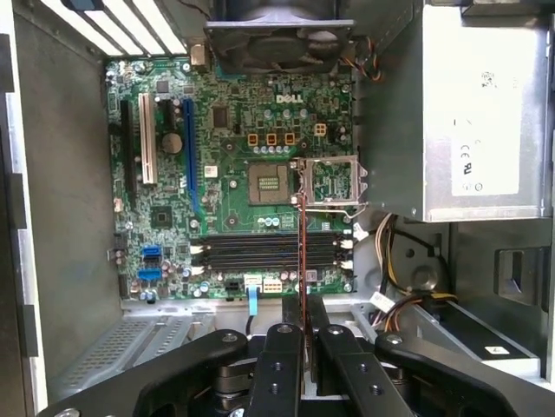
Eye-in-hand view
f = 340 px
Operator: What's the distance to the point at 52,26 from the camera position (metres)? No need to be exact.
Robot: 0.26
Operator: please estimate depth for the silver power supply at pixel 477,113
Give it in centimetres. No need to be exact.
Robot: 21
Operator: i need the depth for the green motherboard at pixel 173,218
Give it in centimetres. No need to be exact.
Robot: 35
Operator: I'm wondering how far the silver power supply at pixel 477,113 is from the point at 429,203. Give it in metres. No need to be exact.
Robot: 0.06
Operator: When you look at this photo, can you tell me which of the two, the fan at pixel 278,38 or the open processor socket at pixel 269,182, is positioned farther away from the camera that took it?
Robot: open processor socket
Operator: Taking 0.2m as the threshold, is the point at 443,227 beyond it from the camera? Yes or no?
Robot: Yes
